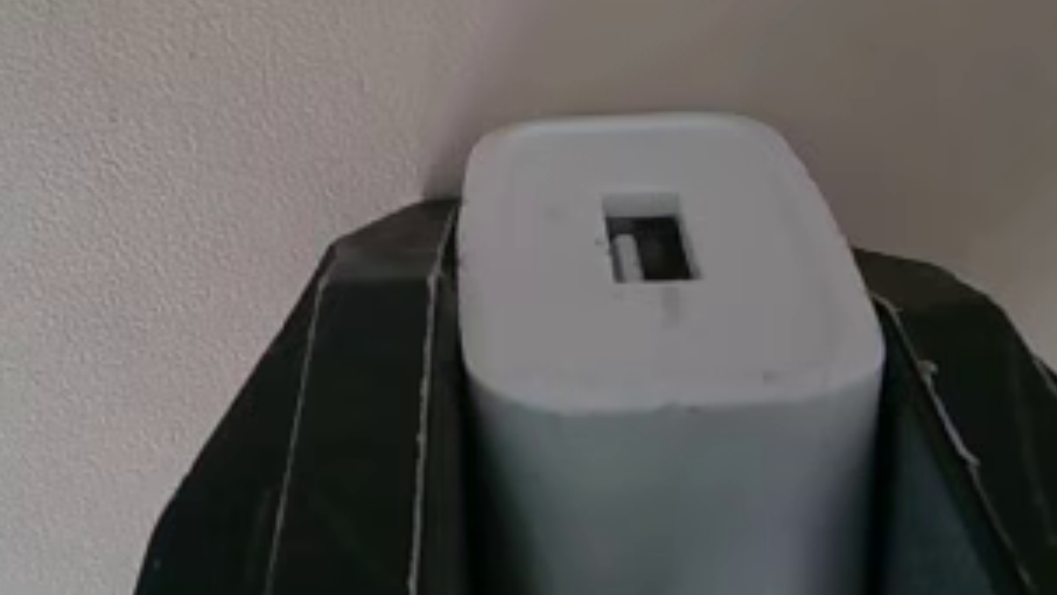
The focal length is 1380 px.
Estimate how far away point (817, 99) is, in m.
0.10
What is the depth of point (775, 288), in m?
0.08
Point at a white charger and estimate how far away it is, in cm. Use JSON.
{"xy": [666, 313], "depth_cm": 7.6}
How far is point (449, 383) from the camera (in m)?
0.07
